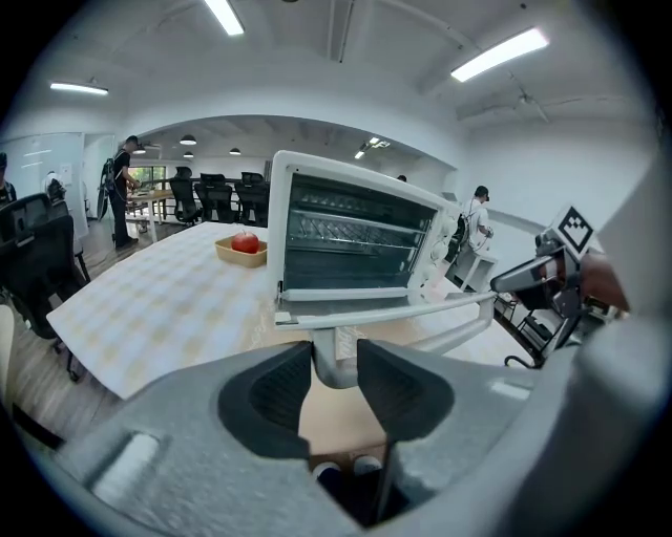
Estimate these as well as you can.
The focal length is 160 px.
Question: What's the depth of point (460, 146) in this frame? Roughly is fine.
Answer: Close to 2.20 metres.

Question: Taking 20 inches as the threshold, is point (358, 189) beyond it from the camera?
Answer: No

